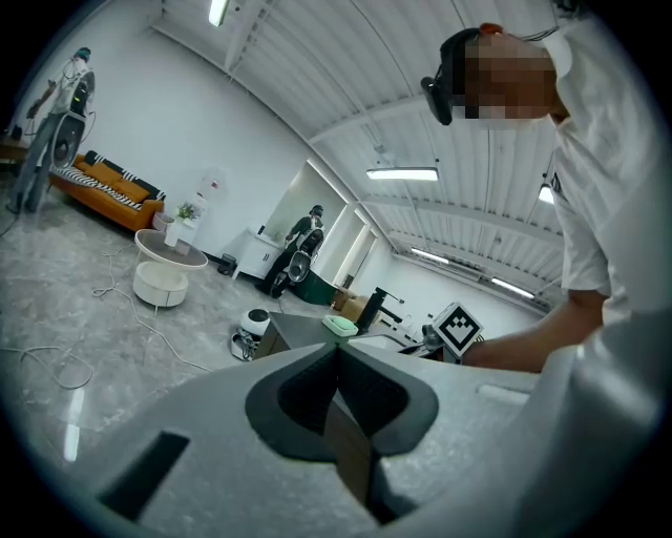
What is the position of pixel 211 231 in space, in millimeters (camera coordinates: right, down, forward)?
(-2073, -547, 2181)

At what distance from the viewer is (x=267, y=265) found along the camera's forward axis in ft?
8.390

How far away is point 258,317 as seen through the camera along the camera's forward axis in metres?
1.315

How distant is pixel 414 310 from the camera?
5112 millimetres

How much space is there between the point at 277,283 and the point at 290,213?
57.49 inches

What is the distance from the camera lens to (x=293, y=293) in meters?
3.338

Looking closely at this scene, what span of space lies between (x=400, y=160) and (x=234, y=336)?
3.190 m

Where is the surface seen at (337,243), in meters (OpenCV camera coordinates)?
(0.013, -0.593, 4.295)

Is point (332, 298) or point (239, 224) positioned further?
point (332, 298)

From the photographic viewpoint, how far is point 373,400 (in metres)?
0.063

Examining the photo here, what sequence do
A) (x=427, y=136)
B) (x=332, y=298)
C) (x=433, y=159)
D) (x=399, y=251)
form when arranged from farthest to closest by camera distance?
(x=399, y=251), (x=332, y=298), (x=433, y=159), (x=427, y=136)

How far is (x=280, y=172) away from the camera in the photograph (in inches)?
102.94

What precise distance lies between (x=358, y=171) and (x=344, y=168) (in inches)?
13.83

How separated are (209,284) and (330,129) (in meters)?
2.827

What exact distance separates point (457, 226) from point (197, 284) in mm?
4604

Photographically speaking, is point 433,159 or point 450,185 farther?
point 450,185

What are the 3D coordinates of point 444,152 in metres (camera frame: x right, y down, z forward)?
(1.440, -1.501, 1.608)

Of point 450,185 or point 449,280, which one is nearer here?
point 450,185

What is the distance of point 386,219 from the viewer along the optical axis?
4.626 m

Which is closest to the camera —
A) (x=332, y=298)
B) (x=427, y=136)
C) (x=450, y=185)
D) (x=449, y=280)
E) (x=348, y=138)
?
(x=427, y=136)

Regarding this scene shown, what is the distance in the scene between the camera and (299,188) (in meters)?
3.038

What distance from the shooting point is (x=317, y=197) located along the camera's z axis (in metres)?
3.396

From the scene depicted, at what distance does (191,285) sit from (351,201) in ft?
12.713
